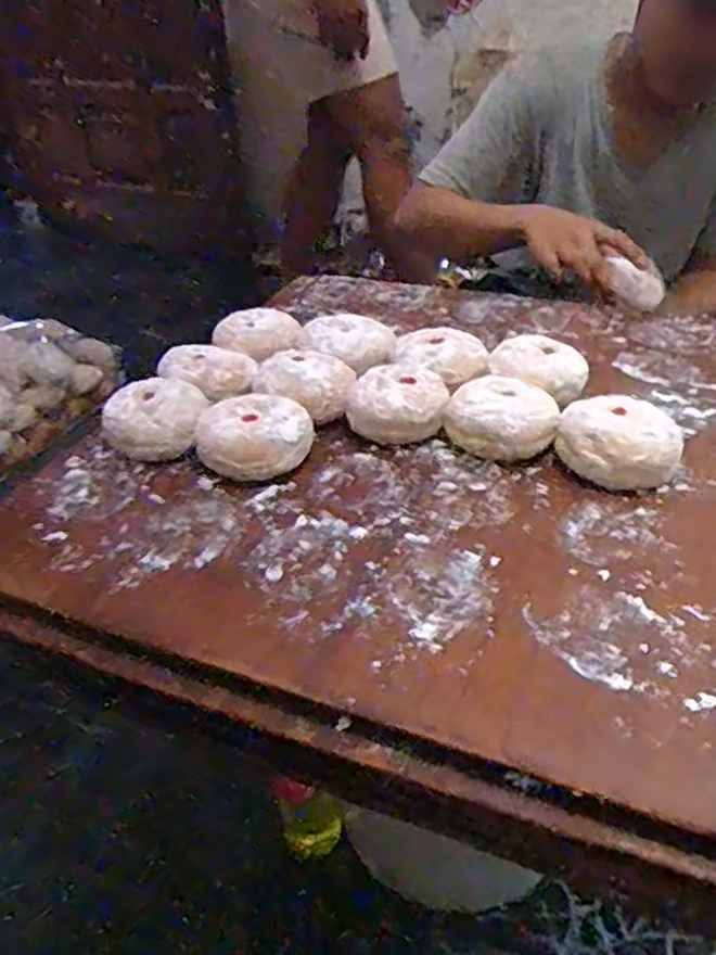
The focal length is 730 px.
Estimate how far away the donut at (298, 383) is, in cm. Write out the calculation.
Edges: (258, 366), (344, 411)
Real span ≈ 8.2 cm
Apparent span = √((344 - 258)² + (411 - 366)²) = 97 px
Distance from the camera = focal length × real span / apparent span = 730 × 8.2 / 97 = 61.7 cm
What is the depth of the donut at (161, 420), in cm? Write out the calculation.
Edges: (102, 407), (207, 407)
Real span ≈ 8.5 cm
Apparent span = 207 - 102 = 105 px
Distance from the camera = focal length × real span / apparent span = 730 × 8.5 / 105 = 59.1 cm
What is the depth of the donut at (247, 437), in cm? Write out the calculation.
Edges: (194, 437), (315, 437)
Real span ≈ 9.3 cm
Apparent span = 315 - 194 = 121 px
Distance from the camera = focal length × real span / apparent span = 730 × 9.3 / 121 = 56.1 cm
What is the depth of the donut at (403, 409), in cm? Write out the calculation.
Edges: (345, 405), (447, 404)
Real span ≈ 8.3 cm
Apparent span = √((447 - 345)² + (405 - 404)²) = 102 px
Distance from the camera = focal length × real span / apparent span = 730 × 8.3 / 102 = 59.4 cm
